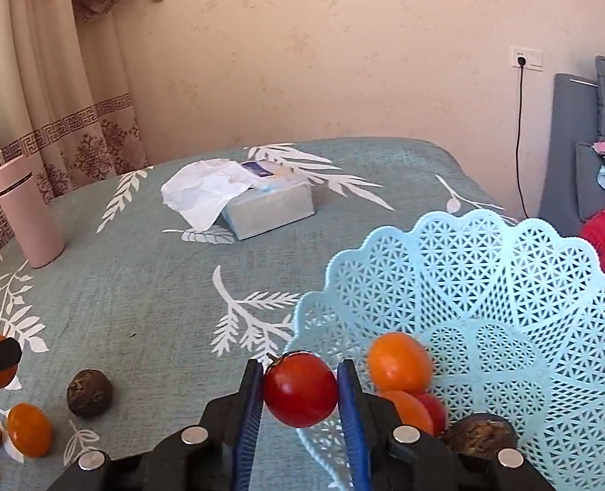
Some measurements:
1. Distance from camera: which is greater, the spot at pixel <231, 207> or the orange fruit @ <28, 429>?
spot at pixel <231, 207>
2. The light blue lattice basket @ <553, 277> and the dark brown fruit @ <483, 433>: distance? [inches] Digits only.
5.2
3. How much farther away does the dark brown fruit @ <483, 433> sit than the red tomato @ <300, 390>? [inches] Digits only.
1.1
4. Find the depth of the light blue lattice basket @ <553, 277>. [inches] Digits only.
7.7
